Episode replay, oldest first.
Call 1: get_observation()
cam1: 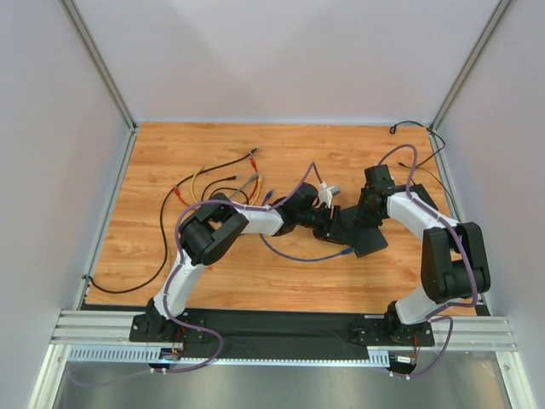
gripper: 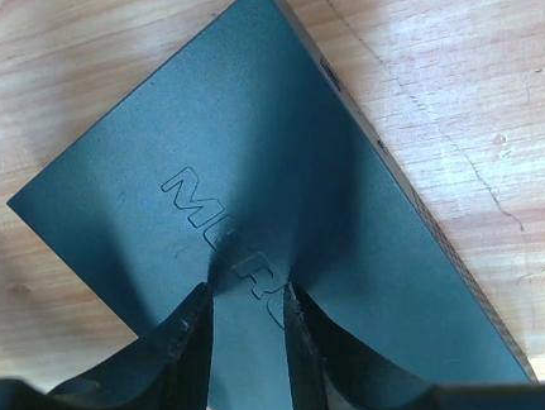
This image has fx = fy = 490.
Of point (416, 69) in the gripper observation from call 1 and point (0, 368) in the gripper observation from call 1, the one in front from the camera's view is point (416, 69) in the gripper observation from call 1.
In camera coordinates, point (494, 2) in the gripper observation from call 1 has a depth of 13.4cm.
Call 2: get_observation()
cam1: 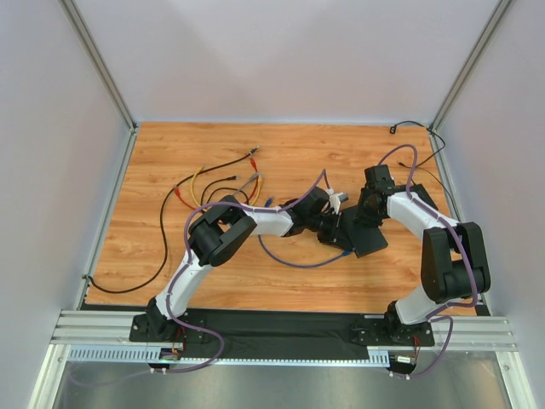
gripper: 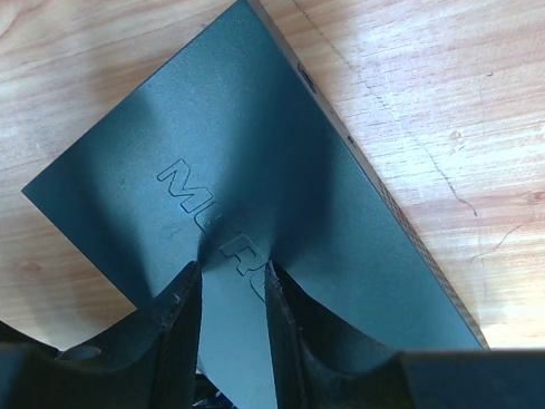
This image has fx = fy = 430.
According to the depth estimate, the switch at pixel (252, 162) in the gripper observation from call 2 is 13.2cm from the camera.
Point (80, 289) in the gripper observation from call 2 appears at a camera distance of 19.2cm.
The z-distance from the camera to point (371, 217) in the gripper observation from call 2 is 13.7cm.
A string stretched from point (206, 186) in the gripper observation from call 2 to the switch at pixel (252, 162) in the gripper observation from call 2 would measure 1.7cm.
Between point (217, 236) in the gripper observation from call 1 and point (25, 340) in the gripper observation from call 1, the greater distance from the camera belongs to point (25, 340) in the gripper observation from call 1.
